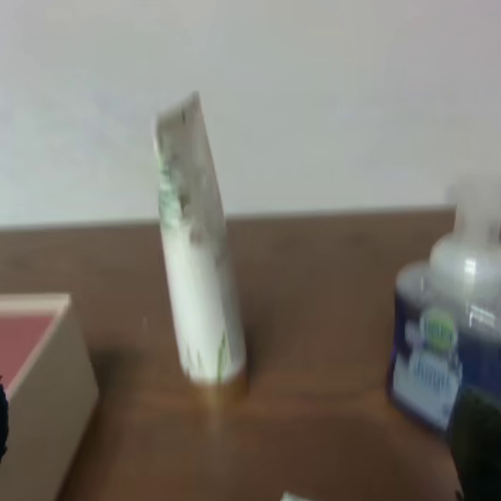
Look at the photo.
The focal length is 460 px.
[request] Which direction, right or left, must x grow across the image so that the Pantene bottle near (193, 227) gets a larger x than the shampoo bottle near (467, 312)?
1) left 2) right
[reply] 1
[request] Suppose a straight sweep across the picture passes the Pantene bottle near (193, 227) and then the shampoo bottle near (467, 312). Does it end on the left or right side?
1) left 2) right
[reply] 2
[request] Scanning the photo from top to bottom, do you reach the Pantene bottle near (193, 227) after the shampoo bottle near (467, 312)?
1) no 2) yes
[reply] 1
